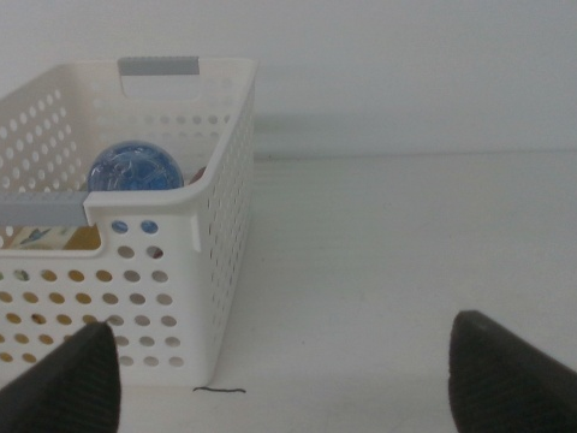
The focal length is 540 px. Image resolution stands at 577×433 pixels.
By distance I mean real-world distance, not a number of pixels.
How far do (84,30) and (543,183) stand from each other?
1.626 feet

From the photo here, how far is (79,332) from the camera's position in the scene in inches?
4.30

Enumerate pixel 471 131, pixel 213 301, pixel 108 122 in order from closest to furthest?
pixel 213 301
pixel 108 122
pixel 471 131

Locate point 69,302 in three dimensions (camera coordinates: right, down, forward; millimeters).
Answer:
(-116, 45, 284)

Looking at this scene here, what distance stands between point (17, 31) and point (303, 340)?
0.442 meters

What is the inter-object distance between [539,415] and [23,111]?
41.9cm

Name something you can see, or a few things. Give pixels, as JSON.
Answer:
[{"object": "yellow tea bottle", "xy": [64, 236]}]

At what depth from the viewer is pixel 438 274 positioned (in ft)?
1.427

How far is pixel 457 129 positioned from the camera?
62.8cm

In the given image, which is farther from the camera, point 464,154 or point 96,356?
point 464,154

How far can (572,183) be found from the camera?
0.566 m

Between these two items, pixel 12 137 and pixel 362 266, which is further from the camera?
pixel 362 266

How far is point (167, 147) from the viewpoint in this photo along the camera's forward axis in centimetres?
51.2

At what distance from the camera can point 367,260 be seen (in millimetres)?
454

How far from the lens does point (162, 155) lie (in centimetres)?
39.4

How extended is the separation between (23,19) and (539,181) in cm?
55.3

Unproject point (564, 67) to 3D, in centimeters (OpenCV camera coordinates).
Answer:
(29.2, -15.7, 59.1)

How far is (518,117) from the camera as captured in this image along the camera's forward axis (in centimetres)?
62.1
